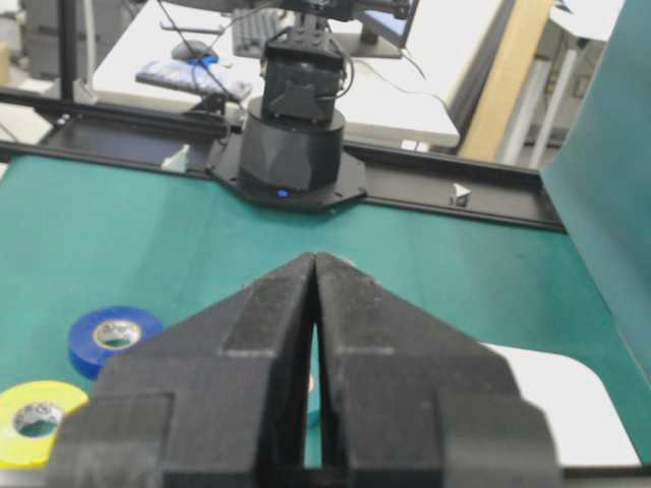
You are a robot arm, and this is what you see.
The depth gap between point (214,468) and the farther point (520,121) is 86.1 inches.
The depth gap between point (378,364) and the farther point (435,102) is 51.4 inches.
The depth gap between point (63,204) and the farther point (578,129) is 5.8 inches.
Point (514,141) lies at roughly 90.4 inches from the camera.
